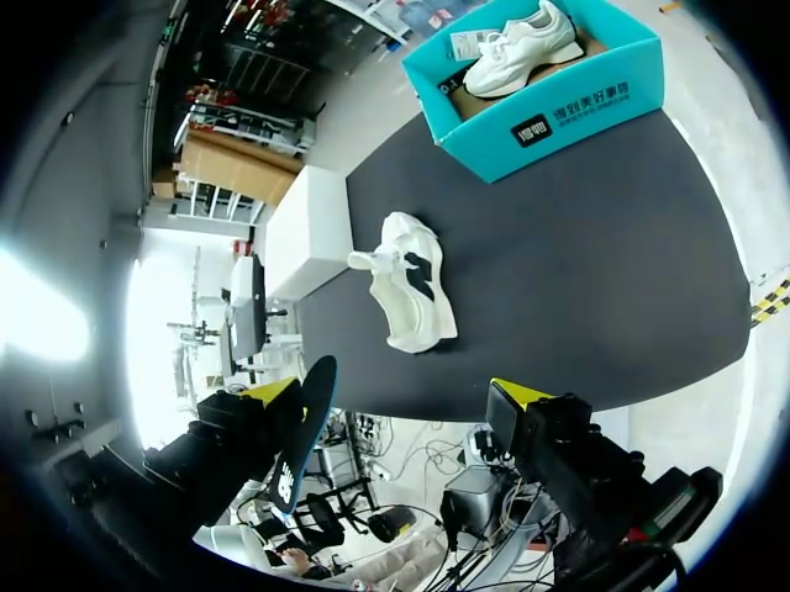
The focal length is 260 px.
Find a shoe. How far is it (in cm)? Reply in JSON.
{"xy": [404, 264], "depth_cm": 45.5}
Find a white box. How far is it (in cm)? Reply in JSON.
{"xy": [309, 228], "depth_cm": 61.8}
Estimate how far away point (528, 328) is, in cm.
36.7
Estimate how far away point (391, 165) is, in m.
0.62
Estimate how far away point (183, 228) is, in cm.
352.6
